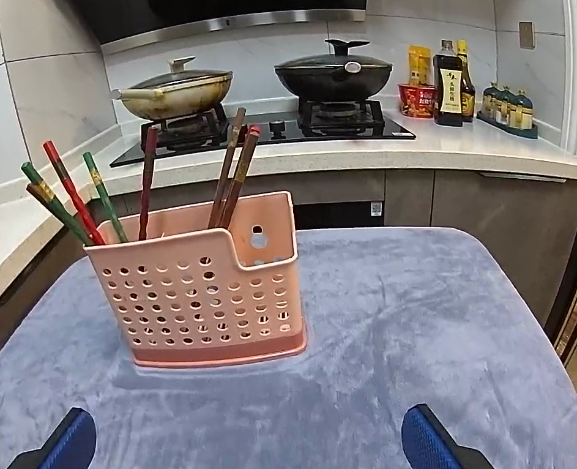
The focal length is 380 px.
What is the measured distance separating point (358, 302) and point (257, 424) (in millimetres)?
192

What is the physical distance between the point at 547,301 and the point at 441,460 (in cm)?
126.3

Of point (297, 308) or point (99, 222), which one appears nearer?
point (297, 308)

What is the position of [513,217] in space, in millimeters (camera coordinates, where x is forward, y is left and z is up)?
(875, -592, 72)

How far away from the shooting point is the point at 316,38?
3.950 ft

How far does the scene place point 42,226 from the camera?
60.6 cm

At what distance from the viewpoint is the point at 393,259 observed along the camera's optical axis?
1.652 ft

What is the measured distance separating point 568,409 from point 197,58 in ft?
4.466

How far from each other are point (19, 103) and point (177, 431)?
2.823ft

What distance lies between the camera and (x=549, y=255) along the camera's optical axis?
0.938 metres

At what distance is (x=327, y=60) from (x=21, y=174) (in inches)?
32.25

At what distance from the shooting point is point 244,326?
341 millimetres

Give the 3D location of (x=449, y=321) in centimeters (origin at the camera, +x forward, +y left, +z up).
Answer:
(38.3, -17.9, -8.8)

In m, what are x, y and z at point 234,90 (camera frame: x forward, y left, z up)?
(1.281, 0.178, 0.521)

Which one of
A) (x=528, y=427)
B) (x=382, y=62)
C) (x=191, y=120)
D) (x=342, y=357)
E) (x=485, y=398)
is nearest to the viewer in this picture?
(x=528, y=427)

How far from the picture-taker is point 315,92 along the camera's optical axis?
95.5 cm

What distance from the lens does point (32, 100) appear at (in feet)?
2.513

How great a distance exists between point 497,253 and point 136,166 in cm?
95.5

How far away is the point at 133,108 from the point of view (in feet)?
3.026

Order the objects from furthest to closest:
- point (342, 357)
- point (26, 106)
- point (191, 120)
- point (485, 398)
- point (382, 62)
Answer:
1. point (191, 120)
2. point (382, 62)
3. point (26, 106)
4. point (342, 357)
5. point (485, 398)

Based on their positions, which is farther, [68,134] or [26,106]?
[68,134]

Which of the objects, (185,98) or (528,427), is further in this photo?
(185,98)

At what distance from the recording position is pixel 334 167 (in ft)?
2.637
